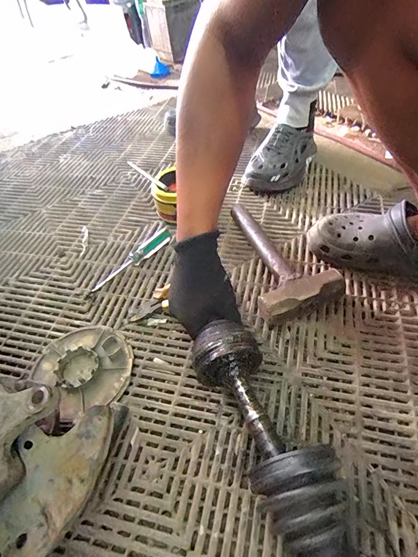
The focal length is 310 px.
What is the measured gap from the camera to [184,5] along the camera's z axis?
1135mm

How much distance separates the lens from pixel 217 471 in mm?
340

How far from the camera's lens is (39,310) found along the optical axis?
1.679 ft

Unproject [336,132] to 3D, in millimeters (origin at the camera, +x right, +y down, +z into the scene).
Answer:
(339, -387, 835)

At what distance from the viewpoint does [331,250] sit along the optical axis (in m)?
0.496

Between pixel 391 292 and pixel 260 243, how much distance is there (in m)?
0.215

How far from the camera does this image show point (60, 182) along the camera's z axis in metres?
0.750

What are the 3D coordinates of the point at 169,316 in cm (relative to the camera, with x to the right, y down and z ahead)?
(-6.0, 5.8, 48.3)

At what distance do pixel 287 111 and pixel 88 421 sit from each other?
0.686 m

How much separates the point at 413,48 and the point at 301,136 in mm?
474

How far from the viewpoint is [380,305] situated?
1.492 feet

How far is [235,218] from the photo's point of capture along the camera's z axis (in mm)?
613

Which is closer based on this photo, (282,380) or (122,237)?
(282,380)

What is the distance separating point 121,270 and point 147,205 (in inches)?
7.61

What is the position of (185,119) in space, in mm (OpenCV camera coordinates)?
(-24, -166, 335)

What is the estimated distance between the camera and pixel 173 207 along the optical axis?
0.592 metres

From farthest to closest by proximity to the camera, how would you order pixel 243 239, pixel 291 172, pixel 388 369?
pixel 291 172
pixel 243 239
pixel 388 369

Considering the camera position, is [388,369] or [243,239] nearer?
[388,369]

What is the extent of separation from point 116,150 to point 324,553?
88.8cm

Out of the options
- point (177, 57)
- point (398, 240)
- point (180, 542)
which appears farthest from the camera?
point (177, 57)

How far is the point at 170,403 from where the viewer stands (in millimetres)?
399

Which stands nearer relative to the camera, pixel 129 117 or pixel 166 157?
pixel 166 157

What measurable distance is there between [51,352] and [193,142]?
1.125 feet
